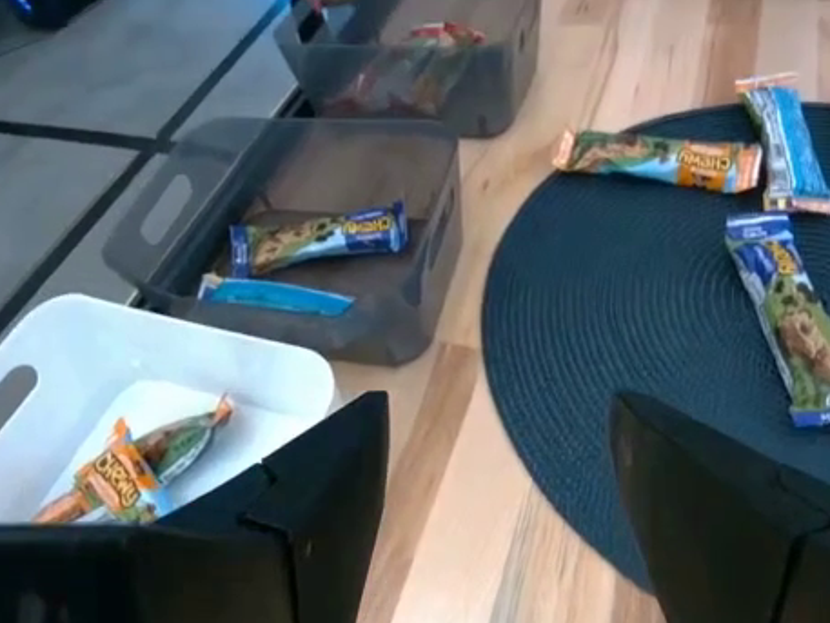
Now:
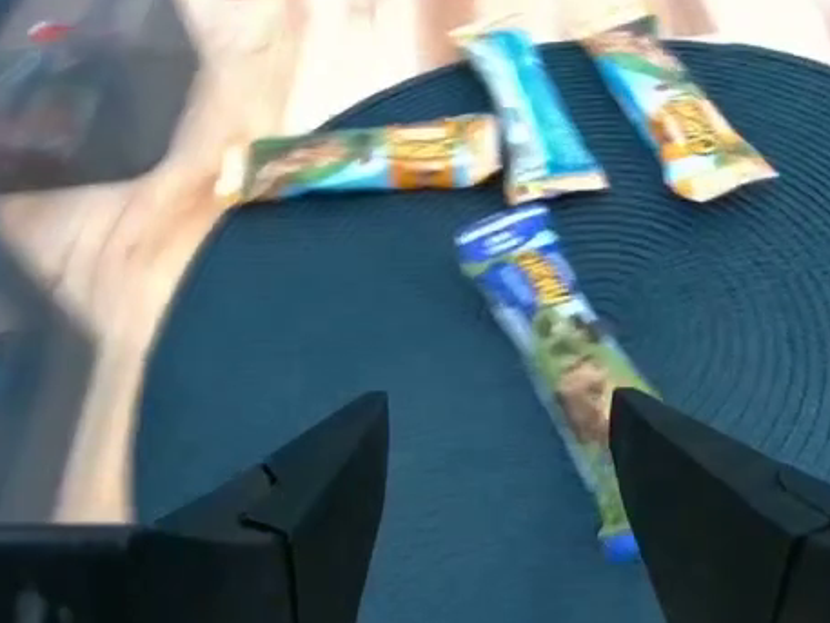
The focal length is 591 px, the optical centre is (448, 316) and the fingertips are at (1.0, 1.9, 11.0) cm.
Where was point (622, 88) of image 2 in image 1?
out of view
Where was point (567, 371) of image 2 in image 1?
[789, 314]
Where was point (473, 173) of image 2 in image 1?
[737, 184]
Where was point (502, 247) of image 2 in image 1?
[754, 235]
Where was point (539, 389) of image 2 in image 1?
[764, 324]
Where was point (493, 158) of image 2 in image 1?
[755, 177]
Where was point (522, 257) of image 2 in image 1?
[768, 243]
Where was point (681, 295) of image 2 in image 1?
out of view
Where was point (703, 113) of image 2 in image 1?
out of view
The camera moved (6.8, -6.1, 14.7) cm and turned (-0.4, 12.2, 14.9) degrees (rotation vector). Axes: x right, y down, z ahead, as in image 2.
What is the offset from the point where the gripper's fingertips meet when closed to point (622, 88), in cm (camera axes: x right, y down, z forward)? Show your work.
Match in image 1: out of view, so can't triangulate
Estimated depth ≈ 29.0 cm
Right of the camera = (x - centre x) × depth / focal length = (622 - 448) × 29.0 / 591 = 8.5 cm
Down from the camera = (y - centre y) × depth / focal length = (88 - 316) × 29.0 / 591 = -11.2 cm
From the fingertips = (right, down, depth) - fingertips = (8.5, -11.2, 29.0) - (1.0, 1.9, 11.0) = (7.5, -13.1, 18.0) cm
Between the fingers? no
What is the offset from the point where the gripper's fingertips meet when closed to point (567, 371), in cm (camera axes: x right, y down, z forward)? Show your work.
Match in image 1: (789, 314)
Lens distortion: small
With the camera's turn undone = (789, 314) rotated by (0.4, -12.2, -14.9) degrees = (628, 246)
Parallax in y = 246 - 371 = -125 px
Pixels from centre = 246 - 316 = -70 px
Depth = (focal length × move down - pixels from centre × move ahead) / parallax = (591 × (-6.1) - (-70) × 14.7) / (-125) = (-3605.1 - (-1029)) / (-125) = -2576.1 / (-125) = 20.6 cm
Right of the camera = (x - centre x) × depth / focal length = (567 - 448) × 20.6 / 591 = 4.1 cm
Down from the camera = (y - centre y) × depth / focal length = (371 - 316) × 20.6 / 591 = 1.9 cm
From the fingertips = (right, down, depth) - fingertips = (4.1, 1.9, 20.6) - (1.0, 1.9, 11.0) = (3.1, 0.0, 9.6) cm
Between the fingers? no
